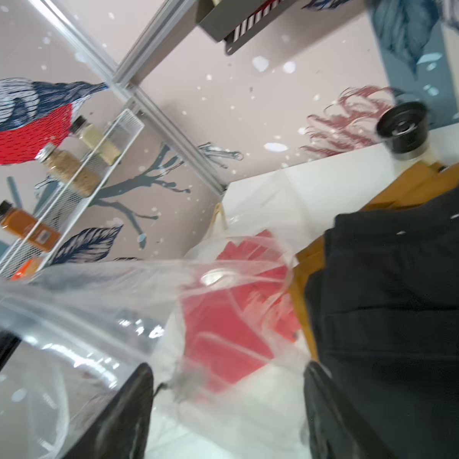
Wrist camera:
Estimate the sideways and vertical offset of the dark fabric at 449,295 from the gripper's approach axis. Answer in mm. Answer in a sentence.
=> To line the gripper up with the dark fabric at 449,295 in its own frame, it should move 182 millimetres right and 52 millimetres down.
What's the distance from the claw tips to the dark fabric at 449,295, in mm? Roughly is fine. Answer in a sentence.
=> From the end effector fingertips to the dark fabric at 449,295 it is 215 millimetres.
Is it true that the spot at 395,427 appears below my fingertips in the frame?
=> Yes.
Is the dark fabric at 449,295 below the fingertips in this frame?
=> No.
